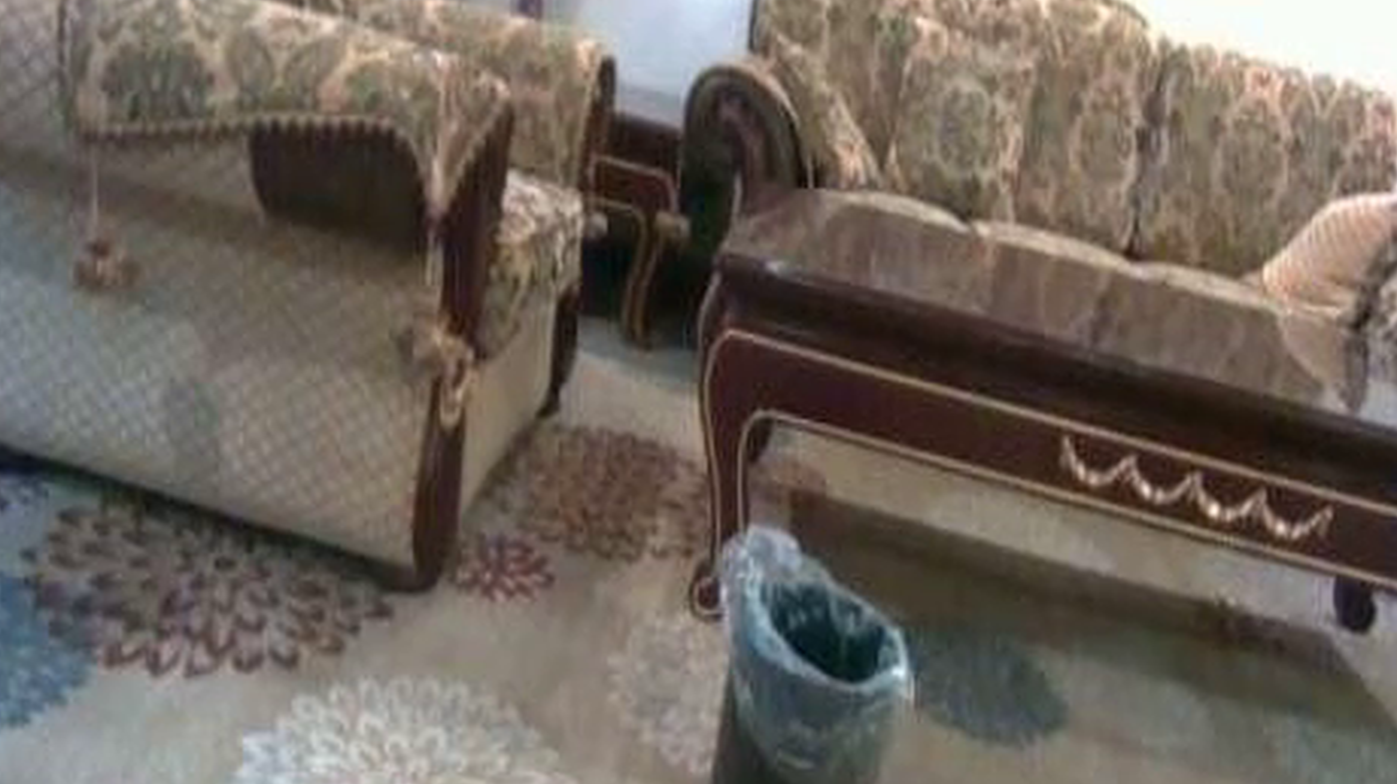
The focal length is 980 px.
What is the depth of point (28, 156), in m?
1.556
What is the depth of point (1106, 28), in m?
3.148
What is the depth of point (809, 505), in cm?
234.5
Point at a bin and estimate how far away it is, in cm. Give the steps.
Location: (803, 746)
Endpoints: (720, 719), (893, 733)
Size in pixels = sqrt((893 - 720)**2 + (733 - 719)**2) = 174 px
True size ~ 22.4 cm
Distance = focal length * true size / size in pixels = 980 * 22.4 / 174 = 126.2 cm
